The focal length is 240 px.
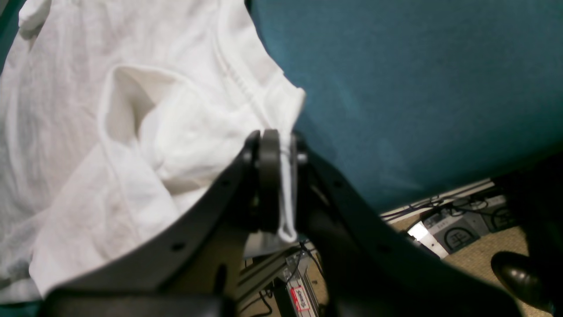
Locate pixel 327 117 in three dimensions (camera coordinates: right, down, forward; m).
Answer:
(0.026, -0.023, 0.136)

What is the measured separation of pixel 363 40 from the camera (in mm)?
133

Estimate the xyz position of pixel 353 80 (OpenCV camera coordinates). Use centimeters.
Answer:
(4.0, -4.3, 13.3)

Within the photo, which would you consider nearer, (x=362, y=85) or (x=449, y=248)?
(x=362, y=85)

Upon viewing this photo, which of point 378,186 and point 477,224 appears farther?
point 477,224

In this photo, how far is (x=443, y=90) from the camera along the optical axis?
4.57 inches

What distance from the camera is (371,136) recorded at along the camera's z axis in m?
0.127

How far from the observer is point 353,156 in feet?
0.426

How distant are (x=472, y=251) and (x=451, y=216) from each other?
0.401 feet

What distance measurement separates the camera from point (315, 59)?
14.2cm

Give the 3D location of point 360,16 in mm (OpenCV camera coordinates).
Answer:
(44, -80, 135)

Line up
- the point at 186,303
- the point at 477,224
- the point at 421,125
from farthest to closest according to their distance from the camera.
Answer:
the point at 477,224 → the point at 421,125 → the point at 186,303

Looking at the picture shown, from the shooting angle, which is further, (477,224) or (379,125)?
(477,224)

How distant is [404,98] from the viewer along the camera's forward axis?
123 millimetres

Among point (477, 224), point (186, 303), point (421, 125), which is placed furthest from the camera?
point (477, 224)

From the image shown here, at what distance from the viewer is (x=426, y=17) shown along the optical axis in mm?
121

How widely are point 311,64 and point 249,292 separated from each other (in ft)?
2.172

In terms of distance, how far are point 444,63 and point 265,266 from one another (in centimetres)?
75.8

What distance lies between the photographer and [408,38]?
12.4 centimetres

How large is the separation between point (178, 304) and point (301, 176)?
6.5 centimetres

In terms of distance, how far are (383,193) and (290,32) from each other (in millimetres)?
110

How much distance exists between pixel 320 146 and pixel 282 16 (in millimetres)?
88

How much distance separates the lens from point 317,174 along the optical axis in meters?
0.087
